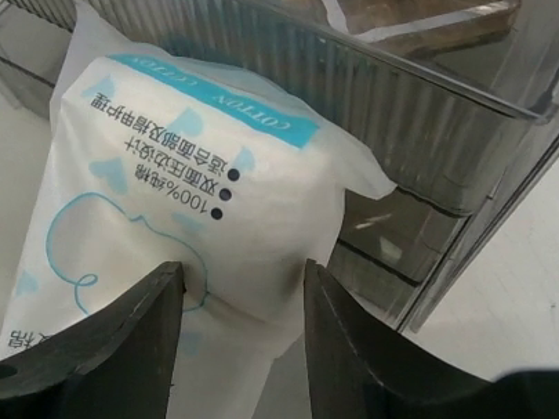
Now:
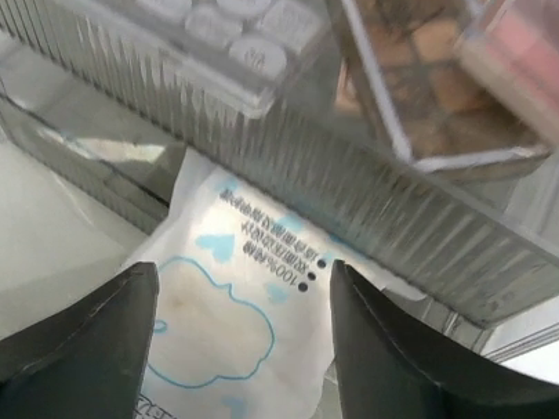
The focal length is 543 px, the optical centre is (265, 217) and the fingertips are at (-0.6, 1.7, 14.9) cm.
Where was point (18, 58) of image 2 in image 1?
[5, 17]
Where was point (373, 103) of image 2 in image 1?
out of view
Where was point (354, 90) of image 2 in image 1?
out of view
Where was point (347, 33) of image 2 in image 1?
out of view
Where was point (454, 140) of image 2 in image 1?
[409, 9]
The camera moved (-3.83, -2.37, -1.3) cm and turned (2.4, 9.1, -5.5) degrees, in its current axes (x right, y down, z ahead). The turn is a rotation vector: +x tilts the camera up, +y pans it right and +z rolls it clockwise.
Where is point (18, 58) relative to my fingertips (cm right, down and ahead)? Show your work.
In image 1: (5, 17)
Lens distortion: small
Without the rotation = (5, 17) rotated by (-2.4, -9.1, 5.5) degrees = (-83, -5)
Parallax in x = -83 - 18 = -101 px
Pixels from centre = -83 - 265 = -348 px
Depth = (focal length * move right - pixels from centre * move ahead) / parallax = (543 * (-3.83) - (-348) * (-1.3)) / (-101) = (-2079.69 - 452.4) / (-101) = -2532.09 / (-101) = 25.1 cm
Right of the camera ≈ -11.5 cm
Down from the camera ≈ -7.4 cm
From the fingertips = (right, down, depth) - fingertips = (-11.5, -7.4, 25.1) - (-0.6, 1.7, 14.9) = (-10.9, -9.1, 10.2) cm
Is that point where the fingertips would close? no
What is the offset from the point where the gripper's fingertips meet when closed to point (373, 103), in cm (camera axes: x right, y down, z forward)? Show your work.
In image 1: out of view, so can't triangulate
Depth ≈ 17.0 cm
Right of the camera = (x - centre x) * depth / focal length = (373 - 265) * 17.0 / 543 = 3.4 cm
Down from the camera = (y - centre y) * depth / focal length = (103 - 217) * 17.0 / 543 = -3.6 cm
From the fingertips = (right, down, depth) - fingertips = (3.4, -3.6, 17.0) - (-0.6, 1.7, 14.9) = (4.0, -5.3, 2.1) cm
Is that point where the fingertips would close? no
